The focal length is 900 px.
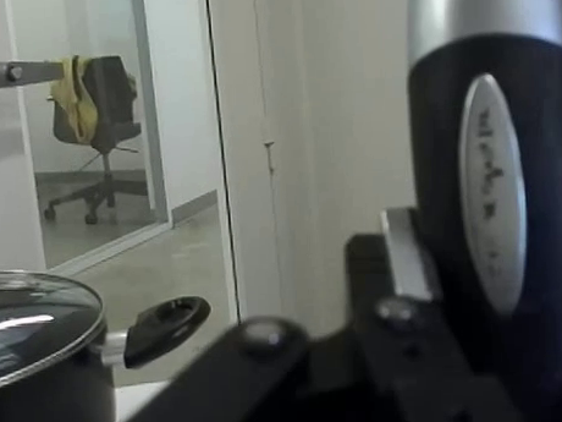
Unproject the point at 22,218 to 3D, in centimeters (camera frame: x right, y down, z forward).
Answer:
(-34.0, 0.8, 120.3)

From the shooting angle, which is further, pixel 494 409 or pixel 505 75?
pixel 505 75

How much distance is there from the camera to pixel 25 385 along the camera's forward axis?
0.539m

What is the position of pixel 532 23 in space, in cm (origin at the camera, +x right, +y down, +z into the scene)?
(4.1, -3.0, 14.2)

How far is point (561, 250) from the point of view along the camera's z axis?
142mm

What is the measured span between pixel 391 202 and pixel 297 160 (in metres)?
0.239

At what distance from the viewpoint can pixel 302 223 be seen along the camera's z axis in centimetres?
210.0

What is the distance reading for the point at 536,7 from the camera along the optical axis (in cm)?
14.3

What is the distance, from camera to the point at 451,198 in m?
0.147

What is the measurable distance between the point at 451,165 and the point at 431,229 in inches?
0.46

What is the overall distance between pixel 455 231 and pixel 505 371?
0.93 inches

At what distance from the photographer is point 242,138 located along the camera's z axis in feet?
6.287

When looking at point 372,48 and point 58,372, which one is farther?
point 372,48

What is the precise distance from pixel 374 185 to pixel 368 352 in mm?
1902

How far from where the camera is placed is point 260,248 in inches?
78.05

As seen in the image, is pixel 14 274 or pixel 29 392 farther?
pixel 14 274

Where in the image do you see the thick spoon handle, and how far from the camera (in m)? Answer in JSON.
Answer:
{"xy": [497, 155], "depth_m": 0.142}

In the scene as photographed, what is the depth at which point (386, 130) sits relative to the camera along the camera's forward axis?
1.964 metres
